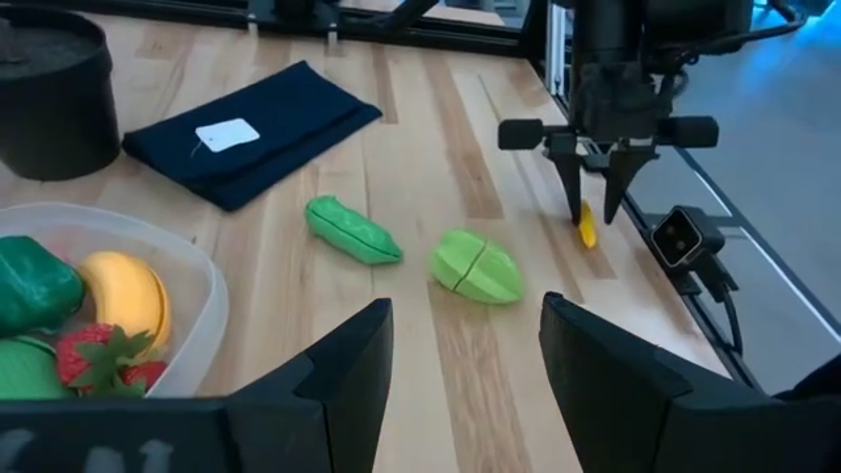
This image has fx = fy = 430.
**To get the banana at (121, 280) more centred, should the arm rotate the camera a bit right?**
No

**In a left-right flipped copy of this picture, which side would the green pea pod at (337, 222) be on relative to the banana, right or left?**
Left

